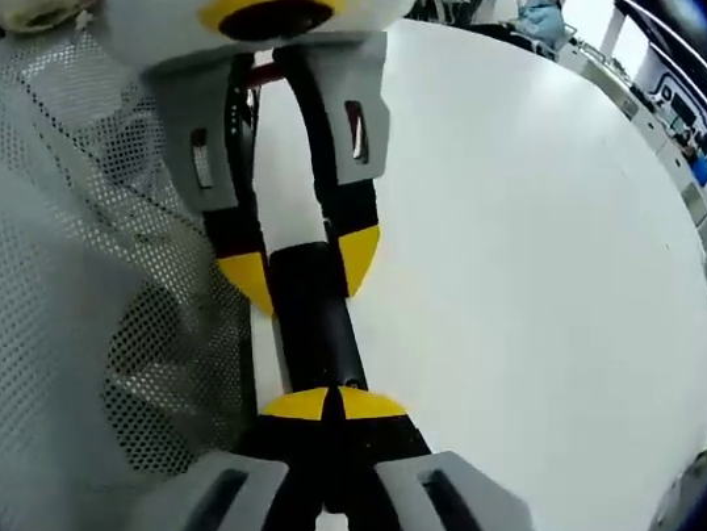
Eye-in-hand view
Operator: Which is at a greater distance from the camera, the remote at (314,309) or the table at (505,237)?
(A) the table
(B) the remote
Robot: A
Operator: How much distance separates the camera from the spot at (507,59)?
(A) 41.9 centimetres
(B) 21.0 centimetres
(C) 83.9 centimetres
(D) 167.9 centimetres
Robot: A
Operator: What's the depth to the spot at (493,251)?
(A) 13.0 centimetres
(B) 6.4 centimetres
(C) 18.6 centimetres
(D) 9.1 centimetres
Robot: C
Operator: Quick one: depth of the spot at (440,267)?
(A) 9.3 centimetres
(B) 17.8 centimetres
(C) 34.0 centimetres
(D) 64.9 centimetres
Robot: B
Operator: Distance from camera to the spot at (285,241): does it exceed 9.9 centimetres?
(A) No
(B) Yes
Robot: B
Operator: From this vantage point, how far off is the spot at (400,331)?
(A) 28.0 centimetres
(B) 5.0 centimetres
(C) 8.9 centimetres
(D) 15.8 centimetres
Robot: D
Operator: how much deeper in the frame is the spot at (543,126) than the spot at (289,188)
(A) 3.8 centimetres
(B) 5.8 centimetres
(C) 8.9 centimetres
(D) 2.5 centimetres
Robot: C
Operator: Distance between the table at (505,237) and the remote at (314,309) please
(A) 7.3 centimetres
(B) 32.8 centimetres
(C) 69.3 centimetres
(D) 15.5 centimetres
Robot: D
